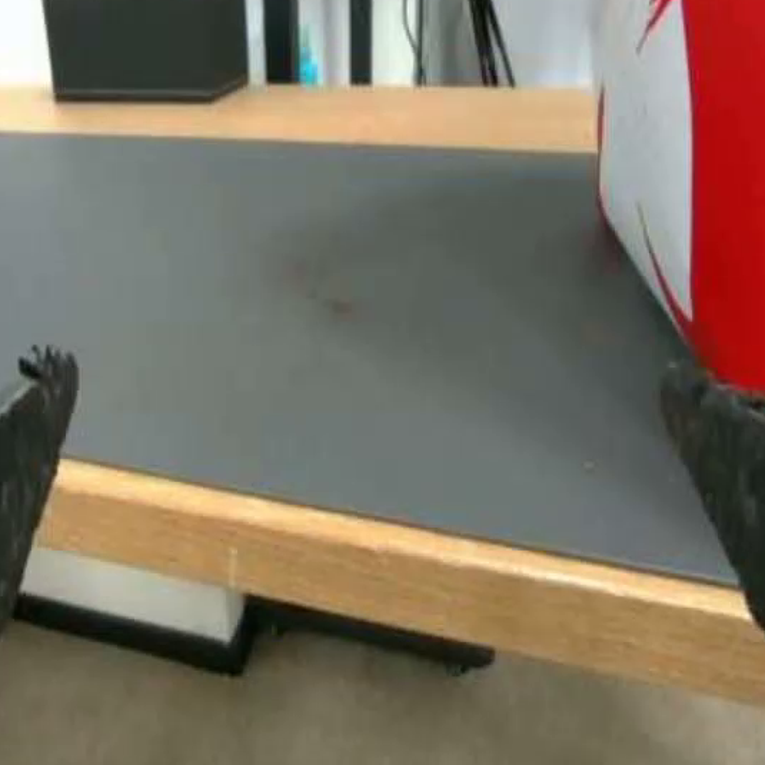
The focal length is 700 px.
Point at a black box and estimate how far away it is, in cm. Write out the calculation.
Location: (165, 37)
Edge pixels: (49, 46), (245, 37)
Apparent size = √((245 - 49)² + (46 - 37)²) = 196 px
Physical size ≈ 22.2 cm
Depth = focal length × physical size / apparent size = 700 × 22.2 / 196 = 79.3 cm
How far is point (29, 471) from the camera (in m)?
0.112
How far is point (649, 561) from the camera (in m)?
0.206
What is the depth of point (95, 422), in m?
0.279
